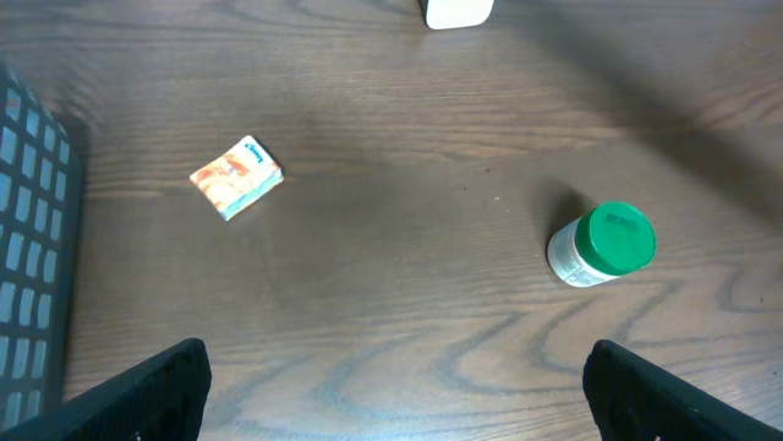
Query: In a straight line, how far is the bottle at <602, 246> from the fingertips? A rough figure will do.
Result: The separation between the fingertips and the bottle at <602, 246> measures 32 cm.
